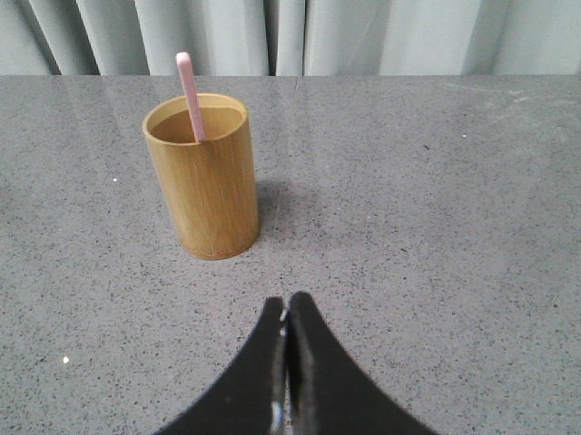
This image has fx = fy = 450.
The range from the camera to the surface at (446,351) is 33.7 centimeters.
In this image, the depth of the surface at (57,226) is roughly 45.7 centimeters.
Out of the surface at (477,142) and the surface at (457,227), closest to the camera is the surface at (457,227).
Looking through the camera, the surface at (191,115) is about 29.6 centimeters away.
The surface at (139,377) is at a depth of 33.2 centimeters.
